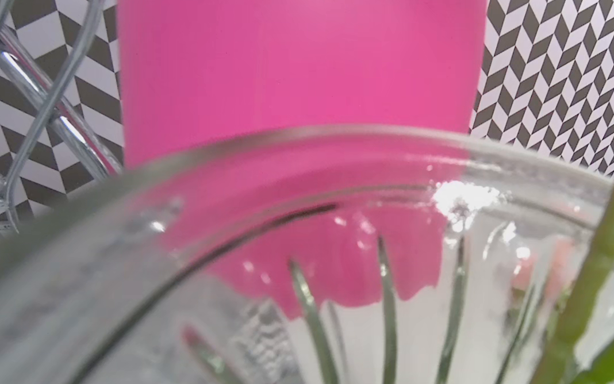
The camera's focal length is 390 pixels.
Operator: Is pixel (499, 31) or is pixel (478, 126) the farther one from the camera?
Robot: Probably pixel (478, 126).
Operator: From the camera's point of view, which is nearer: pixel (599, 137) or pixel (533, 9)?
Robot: Pixel (533, 9).
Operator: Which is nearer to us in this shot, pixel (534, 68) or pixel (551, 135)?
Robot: Pixel (534, 68) is nearer the lens.
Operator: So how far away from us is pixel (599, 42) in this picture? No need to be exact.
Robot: About 441 mm.
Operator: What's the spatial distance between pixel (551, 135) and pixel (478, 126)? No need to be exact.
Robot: I get 142 mm.
